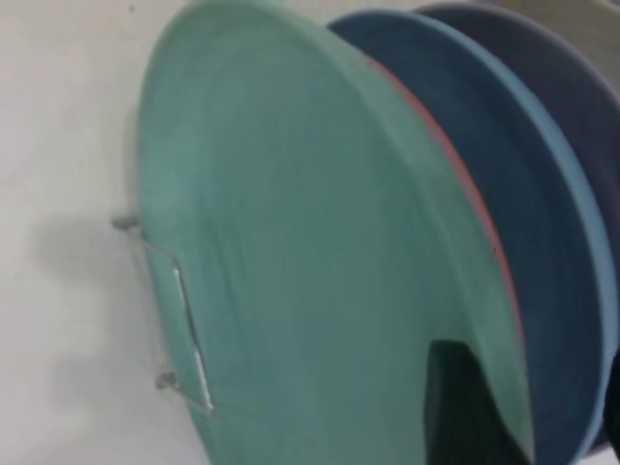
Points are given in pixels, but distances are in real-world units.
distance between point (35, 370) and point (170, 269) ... 8.0 centimetres
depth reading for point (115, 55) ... 30.6 centimetres
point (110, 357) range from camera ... 30.7 centimetres
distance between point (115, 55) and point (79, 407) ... 18.1 centimetres
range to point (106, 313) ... 30.6 centimetres
